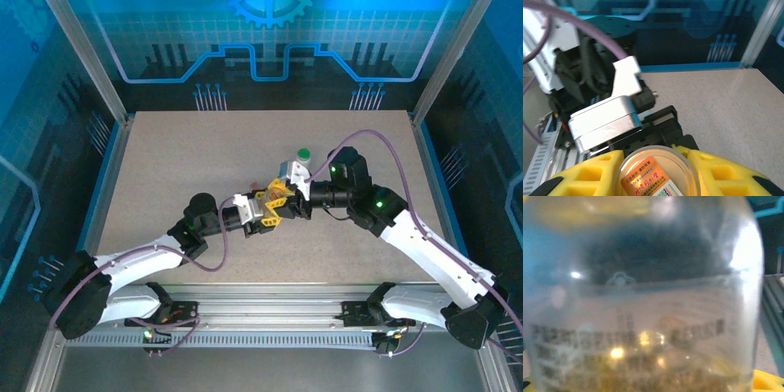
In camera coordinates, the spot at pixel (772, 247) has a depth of 57.3 cm.
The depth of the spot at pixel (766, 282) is 58.3 cm.
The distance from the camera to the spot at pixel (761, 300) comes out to 52.3 cm.
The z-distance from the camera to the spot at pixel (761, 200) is 52.6 cm.
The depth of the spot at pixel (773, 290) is 53.5 cm.
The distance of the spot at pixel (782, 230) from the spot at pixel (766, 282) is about 16.1 cm.
